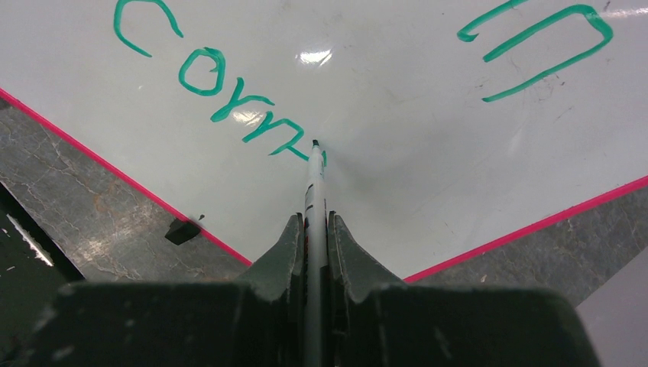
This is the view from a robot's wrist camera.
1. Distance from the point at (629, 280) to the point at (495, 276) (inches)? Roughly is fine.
Best guess: 11 inches.
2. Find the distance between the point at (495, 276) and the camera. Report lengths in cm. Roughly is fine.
Estimated at 40 centimeters.
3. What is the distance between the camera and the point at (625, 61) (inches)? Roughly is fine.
It's about 5 inches away.
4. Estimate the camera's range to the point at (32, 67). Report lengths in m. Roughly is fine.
The point at (32, 67) sits about 0.18 meters away.
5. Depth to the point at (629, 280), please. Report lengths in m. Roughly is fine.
The depth is 0.50 meters.
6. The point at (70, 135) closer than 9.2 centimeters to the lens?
No.
